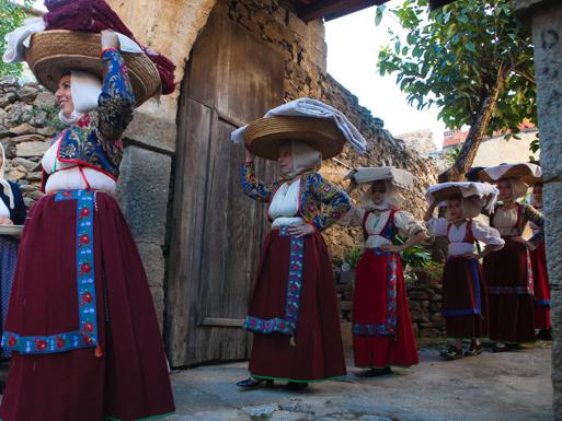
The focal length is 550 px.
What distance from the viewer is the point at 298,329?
12.0 feet

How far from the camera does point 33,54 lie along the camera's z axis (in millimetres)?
2698

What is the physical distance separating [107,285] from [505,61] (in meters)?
7.16

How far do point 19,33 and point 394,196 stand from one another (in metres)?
3.37

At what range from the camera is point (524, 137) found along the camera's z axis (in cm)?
1828

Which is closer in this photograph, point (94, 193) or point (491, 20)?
point (94, 193)

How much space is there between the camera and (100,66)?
2.75 m

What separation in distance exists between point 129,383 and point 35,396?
38cm

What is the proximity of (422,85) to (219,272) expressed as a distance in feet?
16.2

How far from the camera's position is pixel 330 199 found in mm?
3847

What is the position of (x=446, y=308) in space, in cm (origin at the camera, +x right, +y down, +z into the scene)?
(173, 103, 582)

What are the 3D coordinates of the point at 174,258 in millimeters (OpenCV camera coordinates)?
(-848, 384, 4358)

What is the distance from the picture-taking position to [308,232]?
150 inches

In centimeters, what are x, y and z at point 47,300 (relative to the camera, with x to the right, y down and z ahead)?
(-101, 39, 235)

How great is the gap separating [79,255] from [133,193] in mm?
1560

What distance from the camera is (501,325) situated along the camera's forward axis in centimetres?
632

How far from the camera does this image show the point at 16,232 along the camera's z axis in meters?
3.18

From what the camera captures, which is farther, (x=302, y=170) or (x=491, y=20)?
(x=491, y=20)

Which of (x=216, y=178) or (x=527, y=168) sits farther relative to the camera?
(x=527, y=168)

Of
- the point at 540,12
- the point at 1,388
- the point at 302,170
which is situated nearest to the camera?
the point at 540,12

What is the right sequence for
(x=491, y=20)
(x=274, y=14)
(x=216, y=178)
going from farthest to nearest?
(x=491, y=20), (x=274, y=14), (x=216, y=178)

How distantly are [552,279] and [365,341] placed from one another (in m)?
2.81

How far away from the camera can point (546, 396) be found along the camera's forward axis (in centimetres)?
386
